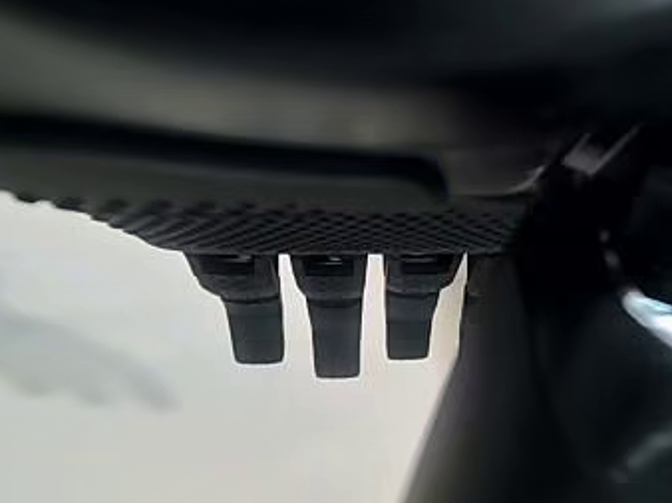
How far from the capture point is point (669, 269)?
6.5cm

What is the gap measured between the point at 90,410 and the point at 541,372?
24.3 centimetres

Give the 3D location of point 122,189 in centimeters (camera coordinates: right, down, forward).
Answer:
(-2.2, -0.6, 6.8)

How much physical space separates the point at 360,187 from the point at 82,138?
27 millimetres

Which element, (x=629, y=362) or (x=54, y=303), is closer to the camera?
(x=629, y=362)

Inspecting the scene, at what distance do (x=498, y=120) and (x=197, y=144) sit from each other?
0.029 meters

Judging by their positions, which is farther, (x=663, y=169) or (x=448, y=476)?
(x=448, y=476)

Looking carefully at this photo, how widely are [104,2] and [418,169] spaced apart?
3.1 cm

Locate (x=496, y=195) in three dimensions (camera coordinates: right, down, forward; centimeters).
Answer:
(1.9, -0.7, 7.1)

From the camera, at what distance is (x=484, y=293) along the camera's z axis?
8.1 cm

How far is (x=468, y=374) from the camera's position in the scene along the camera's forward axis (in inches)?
3.19

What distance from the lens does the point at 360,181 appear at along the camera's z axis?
66mm

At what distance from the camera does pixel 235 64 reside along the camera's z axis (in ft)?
0.175

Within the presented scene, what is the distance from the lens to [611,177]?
0.215 feet

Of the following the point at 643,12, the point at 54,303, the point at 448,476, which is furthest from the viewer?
the point at 54,303

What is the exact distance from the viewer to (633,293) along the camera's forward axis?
62 millimetres

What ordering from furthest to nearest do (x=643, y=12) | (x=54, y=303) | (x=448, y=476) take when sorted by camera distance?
1. (x=54, y=303)
2. (x=448, y=476)
3. (x=643, y=12)

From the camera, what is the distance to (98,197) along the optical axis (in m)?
0.071

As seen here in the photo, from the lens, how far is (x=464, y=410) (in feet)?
0.263

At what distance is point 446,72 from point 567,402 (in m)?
0.037

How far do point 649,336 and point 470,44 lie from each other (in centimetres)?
3.3

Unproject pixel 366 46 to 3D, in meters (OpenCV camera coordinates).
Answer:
(0.003, -0.017, 0.051)
